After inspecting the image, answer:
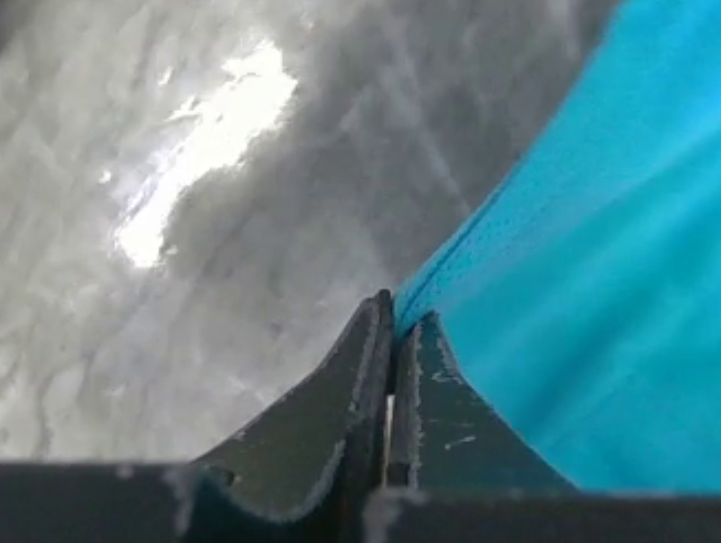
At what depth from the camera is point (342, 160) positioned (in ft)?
0.74

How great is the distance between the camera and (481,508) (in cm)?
3.3

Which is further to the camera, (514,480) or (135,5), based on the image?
(135,5)

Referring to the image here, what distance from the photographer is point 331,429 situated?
0.298 ft

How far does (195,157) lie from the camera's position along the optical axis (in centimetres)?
22.5

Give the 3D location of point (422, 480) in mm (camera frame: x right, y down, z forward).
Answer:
(6, 18, 77)

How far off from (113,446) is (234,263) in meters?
0.06

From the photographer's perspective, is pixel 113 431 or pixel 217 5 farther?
pixel 113 431

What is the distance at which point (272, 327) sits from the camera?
23.6 centimetres

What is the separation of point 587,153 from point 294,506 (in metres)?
0.16

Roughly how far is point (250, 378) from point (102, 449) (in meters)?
0.04

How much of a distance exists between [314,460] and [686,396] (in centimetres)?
17.9

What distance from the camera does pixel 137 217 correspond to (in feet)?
0.75

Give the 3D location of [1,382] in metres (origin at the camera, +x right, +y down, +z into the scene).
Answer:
(-0.094, 0.029, 0.237)

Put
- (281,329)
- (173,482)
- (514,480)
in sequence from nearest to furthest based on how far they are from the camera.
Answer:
(173,482) → (514,480) → (281,329)

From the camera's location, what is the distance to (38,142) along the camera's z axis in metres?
0.22

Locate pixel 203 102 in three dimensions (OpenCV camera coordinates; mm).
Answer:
(-39, -43, 221)

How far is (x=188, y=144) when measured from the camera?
0.22 m

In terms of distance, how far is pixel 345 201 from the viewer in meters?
0.23

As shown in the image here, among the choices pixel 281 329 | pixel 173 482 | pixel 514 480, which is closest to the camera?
pixel 173 482

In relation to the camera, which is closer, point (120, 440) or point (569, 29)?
point (569, 29)

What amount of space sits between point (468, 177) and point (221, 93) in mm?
67

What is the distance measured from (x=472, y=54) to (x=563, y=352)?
0.271 ft
